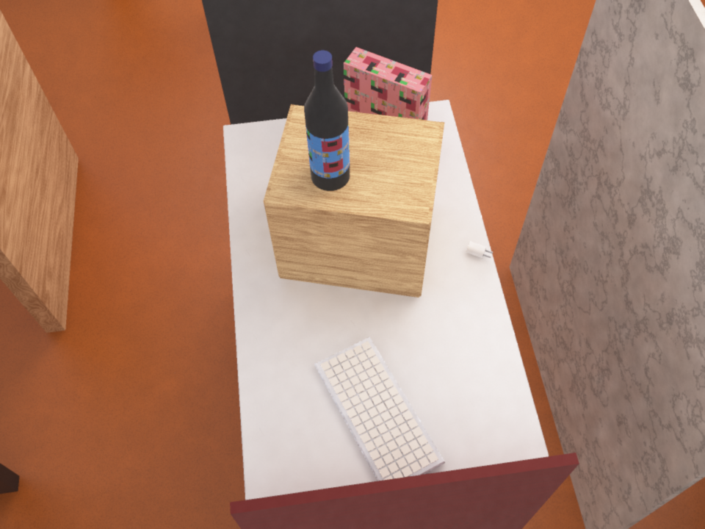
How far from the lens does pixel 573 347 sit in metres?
2.138

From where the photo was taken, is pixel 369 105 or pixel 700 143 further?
pixel 369 105

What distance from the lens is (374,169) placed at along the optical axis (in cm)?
141.7

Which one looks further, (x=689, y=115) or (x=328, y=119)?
(x=689, y=115)

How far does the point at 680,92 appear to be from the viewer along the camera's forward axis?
137.9 cm

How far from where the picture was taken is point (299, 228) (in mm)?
1437

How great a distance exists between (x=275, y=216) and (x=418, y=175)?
0.941ft

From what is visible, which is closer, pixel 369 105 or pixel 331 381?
pixel 331 381

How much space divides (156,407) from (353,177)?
1405 mm

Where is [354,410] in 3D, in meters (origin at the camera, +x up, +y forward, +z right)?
(-0.289, 1.444, 0.004)

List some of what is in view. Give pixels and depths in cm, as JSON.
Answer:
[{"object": "bottle", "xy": [327, 128], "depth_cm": 124.2}]

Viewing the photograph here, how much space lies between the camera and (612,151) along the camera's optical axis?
170.7cm

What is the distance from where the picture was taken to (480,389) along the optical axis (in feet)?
4.857

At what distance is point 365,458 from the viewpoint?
1.406 m

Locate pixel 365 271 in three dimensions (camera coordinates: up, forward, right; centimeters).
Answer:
(-1.5, 153.5, 2.7)

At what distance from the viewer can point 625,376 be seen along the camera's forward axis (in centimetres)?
179.7

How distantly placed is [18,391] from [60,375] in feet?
0.473

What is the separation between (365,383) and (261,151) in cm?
67.2
